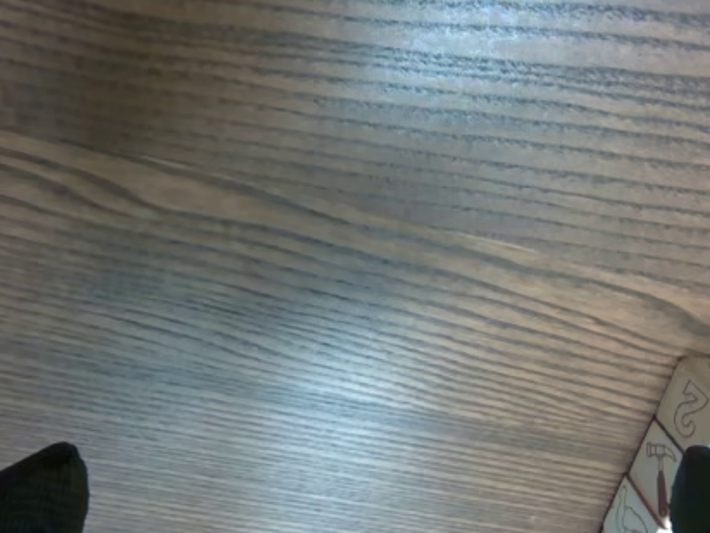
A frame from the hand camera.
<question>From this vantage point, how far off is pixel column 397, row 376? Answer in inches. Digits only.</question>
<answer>8.2</answer>
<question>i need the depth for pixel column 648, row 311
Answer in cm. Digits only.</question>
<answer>20.2</answer>
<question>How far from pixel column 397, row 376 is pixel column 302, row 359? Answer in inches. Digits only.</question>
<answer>1.4</answer>
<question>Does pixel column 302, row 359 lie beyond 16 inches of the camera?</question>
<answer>nope</answer>
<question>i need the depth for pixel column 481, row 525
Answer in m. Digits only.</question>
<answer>0.242</answer>
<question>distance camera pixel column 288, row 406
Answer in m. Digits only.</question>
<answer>0.210</answer>
